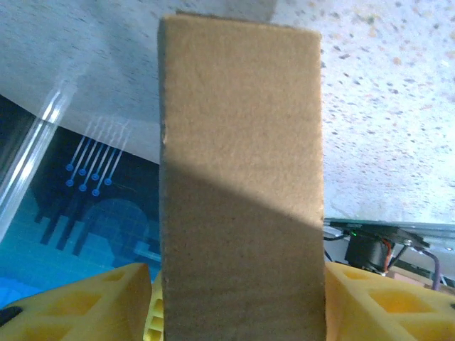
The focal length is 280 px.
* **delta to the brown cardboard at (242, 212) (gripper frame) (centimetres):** right by 0.2, up by 3.1 and back by 0.8
